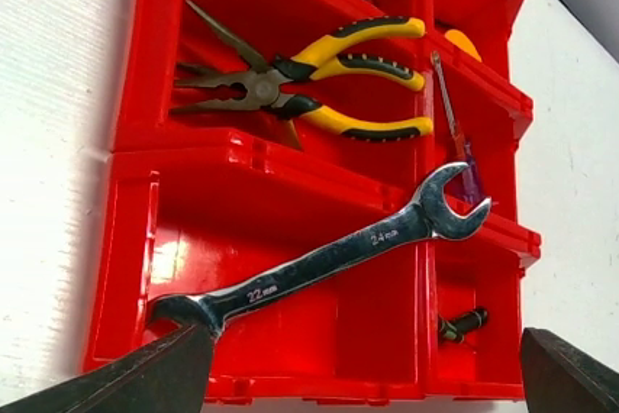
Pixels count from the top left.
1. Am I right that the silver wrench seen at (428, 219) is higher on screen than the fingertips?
Yes
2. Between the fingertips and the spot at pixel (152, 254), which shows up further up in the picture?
The spot at pixel (152, 254)
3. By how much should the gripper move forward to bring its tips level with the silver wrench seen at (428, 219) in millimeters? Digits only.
165
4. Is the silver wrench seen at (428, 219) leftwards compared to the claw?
No
